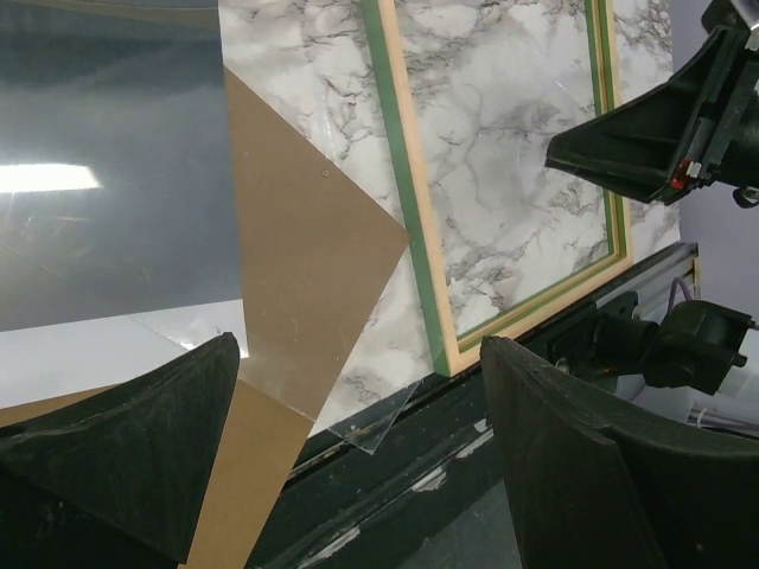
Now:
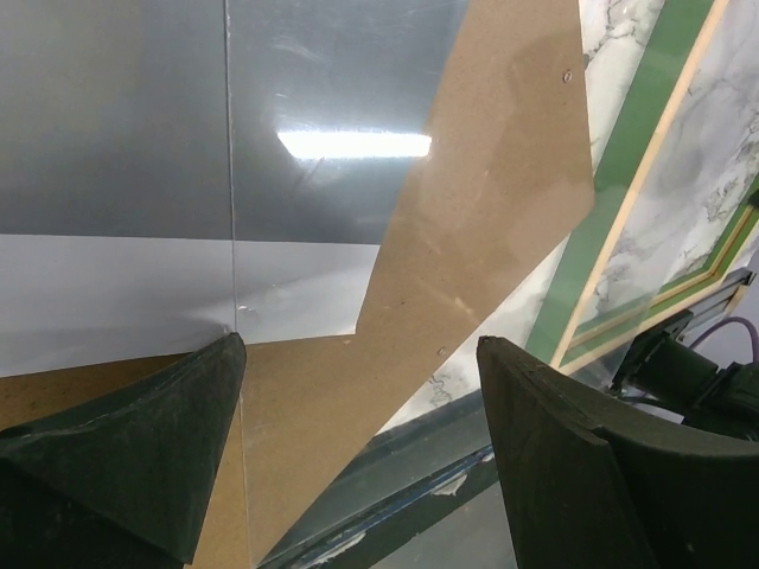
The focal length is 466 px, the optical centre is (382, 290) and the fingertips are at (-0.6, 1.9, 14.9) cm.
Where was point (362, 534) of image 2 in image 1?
[356, 530]
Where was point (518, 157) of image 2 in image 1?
[318, 224]
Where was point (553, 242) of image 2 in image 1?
[390, 267]
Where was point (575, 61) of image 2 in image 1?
[325, 164]
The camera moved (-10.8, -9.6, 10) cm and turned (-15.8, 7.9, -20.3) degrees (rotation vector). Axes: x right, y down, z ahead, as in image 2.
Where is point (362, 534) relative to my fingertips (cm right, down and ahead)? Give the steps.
Match in image 1: (356, 530)
Lens distortion: small
Corrected for the turn = (356, 530) rotated by (15.8, -7.9, 20.3) degrees = (241, 358)
Parallax in y = 358 - 534 = -176 px
Pixels from centre = 358 - 290 = 68 px
Depth = (focal length × move down - pixels from centre × move ahead) / parallax = (466 × (-9.6) - 68 × 10) / (-176) = (-4473.6 - 680) / (-176) = -5153.6 / (-176) = 29.3 cm
Right of the camera ≈ -1.3 cm
Down from the camera ≈ 15.5 cm
From the fingertips = (right, down, depth) - fingertips = (-1.3, 15.5, 29.3) - (-0.6, 1.9, 14.9) = (-0.7, 13.6, 14.4) cm
If I closed now, would that point be between the fingertips? no
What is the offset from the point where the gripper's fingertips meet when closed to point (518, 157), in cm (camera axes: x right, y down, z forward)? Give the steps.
Match in image 1: (318, 224)
Lens distortion: small
Corrected for the turn = (318, 224) rotated by (15.8, -7.9, 20.3) degrees = (298, 49)
Parallax in x = 298 - 518 = -220 px
Pixels from centre = 298 - 382 = -84 px
Depth = (focal length × move right - pixels from centre × move ahead) / parallax = (466 × (-10.8) - (-84) × 10) / (-220) = (-5032.8 - (-840)) / (-220) = -4192.8 / (-220) = 19.1 cm
Right of the camera = (x - centre x) × depth / focal length = (518 - 382) × 19.1 / 466 = 5.6 cm
Down from the camera = (y - centre y) × depth / focal length = (157 - 290) × 19.1 / 466 = -5.5 cm
From the fingertips = (right, down, depth) - fingertips = (5.6, -5.5, 19.1) - (-0.6, 1.9, 14.9) = (6.2, -7.4, 4.2) cm
If I closed now, would that point be between the fingertips? no
